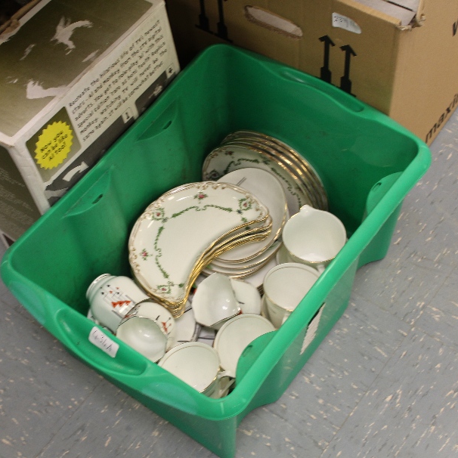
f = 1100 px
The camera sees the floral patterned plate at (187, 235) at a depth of 4 feet.
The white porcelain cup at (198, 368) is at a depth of 4 feet.
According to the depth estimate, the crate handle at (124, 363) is 4 feet from the camera.
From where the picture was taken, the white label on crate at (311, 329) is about 4 feet away.
